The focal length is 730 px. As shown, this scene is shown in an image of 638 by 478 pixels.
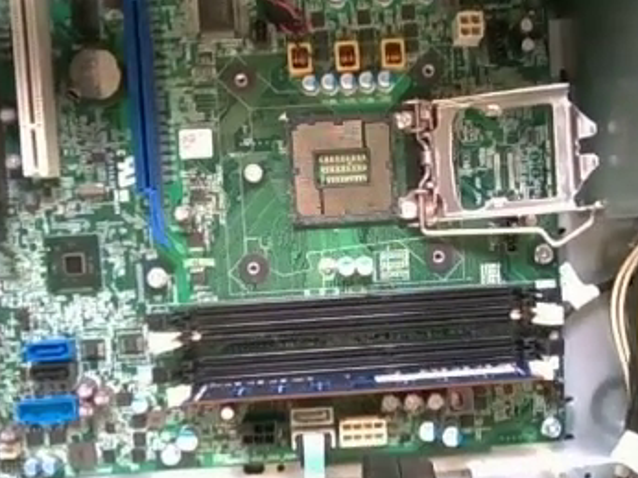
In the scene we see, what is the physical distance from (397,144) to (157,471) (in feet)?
0.555

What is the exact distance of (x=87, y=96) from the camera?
0.292 meters

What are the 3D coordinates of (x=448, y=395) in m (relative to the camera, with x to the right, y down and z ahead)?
(0.053, 0.063, 0.289)

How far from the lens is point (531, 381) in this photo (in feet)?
0.972

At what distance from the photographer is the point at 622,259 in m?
0.305

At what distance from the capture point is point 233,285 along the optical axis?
11.69 inches

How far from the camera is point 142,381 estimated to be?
0.298 meters

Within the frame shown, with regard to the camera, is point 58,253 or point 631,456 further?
point 58,253

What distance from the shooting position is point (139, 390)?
29.7 centimetres

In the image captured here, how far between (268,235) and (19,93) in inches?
4.25

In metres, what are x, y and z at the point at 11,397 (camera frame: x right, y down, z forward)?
(-0.125, 0.065, 0.297)

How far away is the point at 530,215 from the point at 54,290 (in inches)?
7.51

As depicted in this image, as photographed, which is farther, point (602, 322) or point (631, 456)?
point (602, 322)

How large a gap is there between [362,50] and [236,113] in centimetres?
5.6

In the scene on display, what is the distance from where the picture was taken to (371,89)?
292 mm

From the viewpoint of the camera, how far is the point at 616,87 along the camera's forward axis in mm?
253

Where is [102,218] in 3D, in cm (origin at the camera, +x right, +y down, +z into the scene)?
(-8.7, -0.8, 29.7)

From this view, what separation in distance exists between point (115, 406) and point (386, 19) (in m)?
0.191

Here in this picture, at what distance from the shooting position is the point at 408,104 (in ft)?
0.958

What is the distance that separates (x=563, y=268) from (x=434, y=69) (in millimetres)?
99
